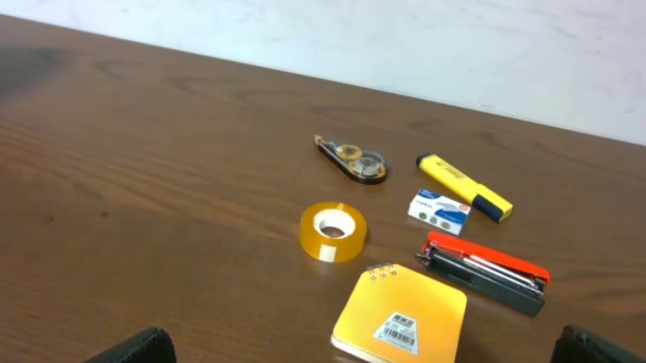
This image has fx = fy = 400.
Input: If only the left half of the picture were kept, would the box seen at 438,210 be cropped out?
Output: Yes.
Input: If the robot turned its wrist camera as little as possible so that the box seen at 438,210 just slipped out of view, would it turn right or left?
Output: Left.
